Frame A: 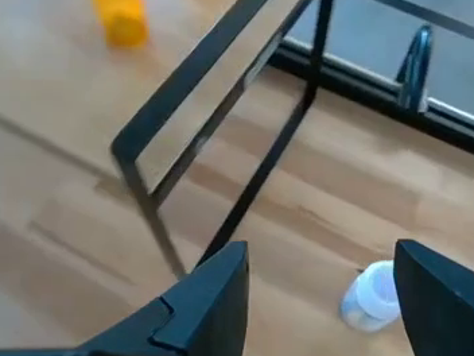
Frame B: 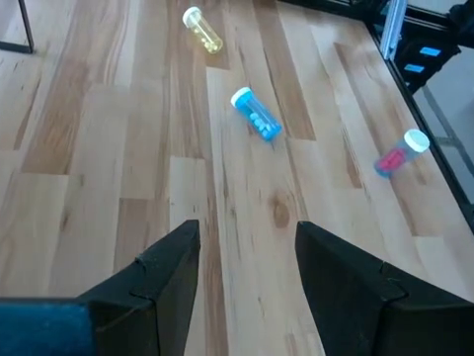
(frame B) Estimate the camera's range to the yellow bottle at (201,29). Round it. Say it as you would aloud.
seventeen inches
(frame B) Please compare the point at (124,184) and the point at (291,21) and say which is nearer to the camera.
the point at (124,184)
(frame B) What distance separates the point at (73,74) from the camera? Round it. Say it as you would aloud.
thirteen inches
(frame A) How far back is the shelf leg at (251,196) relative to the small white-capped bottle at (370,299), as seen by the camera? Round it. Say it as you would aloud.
four inches
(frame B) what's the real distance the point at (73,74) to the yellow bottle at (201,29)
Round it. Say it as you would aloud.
seven inches
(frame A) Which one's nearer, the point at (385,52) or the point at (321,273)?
the point at (321,273)
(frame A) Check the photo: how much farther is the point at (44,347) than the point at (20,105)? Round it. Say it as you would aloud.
three inches
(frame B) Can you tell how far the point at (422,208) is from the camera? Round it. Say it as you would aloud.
fifteen inches
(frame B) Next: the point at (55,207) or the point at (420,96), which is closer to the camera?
the point at (55,207)
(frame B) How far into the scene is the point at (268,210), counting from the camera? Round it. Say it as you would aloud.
thirteen inches
